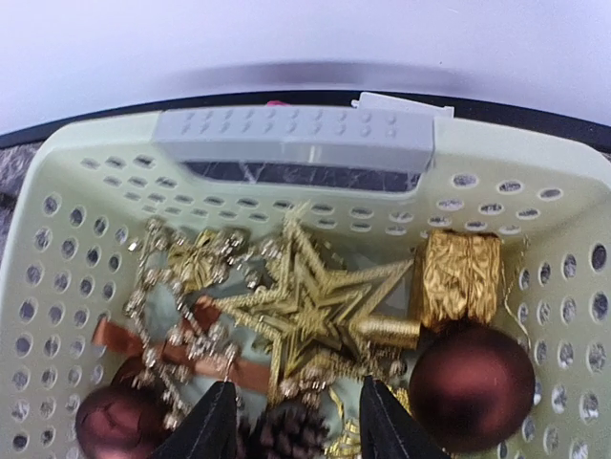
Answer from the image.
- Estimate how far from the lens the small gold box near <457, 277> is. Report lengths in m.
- 0.11 meters
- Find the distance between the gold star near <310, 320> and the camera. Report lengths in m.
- 0.13 meters
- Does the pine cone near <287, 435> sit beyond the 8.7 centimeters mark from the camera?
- Yes
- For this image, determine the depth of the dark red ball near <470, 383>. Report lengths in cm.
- 9 centimeters
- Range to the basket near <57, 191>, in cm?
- 11 centimeters
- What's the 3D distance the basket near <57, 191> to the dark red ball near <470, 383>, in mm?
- 173 millimeters
